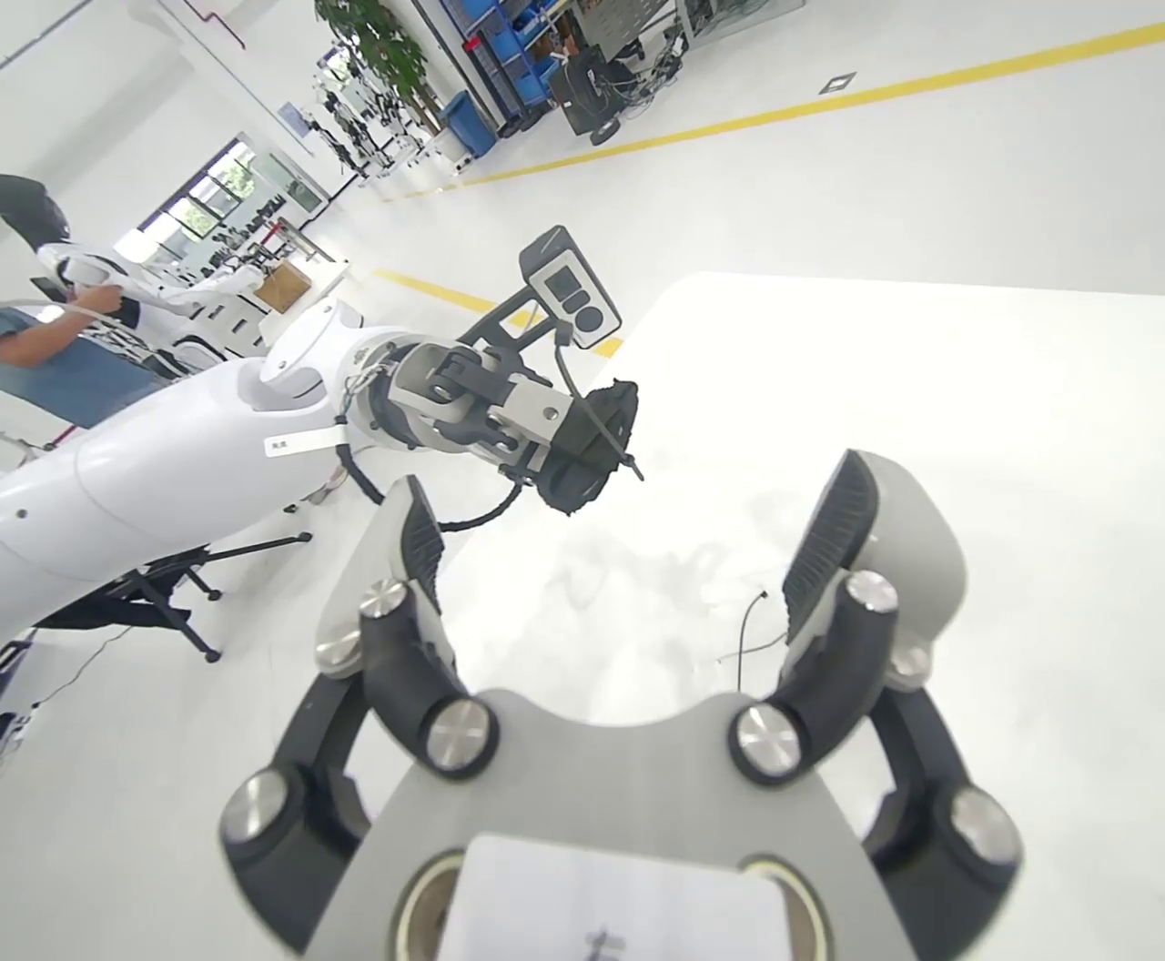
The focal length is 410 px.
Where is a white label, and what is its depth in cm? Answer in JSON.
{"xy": [523, 899], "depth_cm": 4.5}
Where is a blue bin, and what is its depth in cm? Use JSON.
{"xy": [462, 118], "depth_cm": 440.6}
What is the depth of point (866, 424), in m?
0.343
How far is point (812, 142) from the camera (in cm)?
177.9
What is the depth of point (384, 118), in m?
4.995
